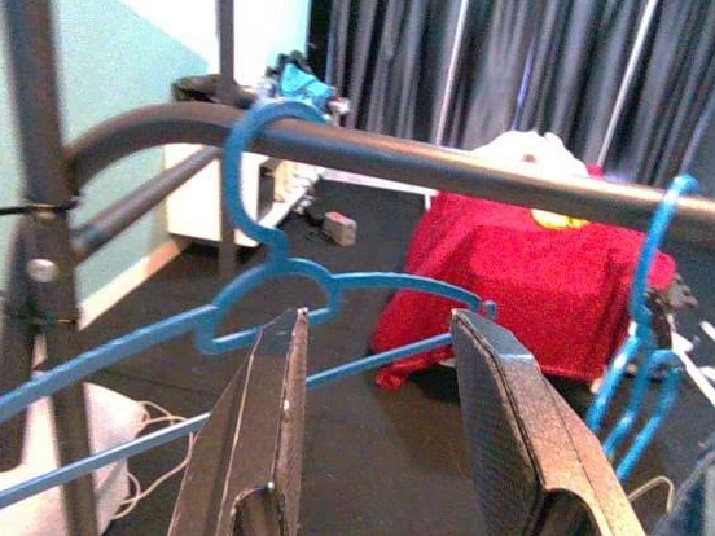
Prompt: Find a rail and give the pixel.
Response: <441, 170>

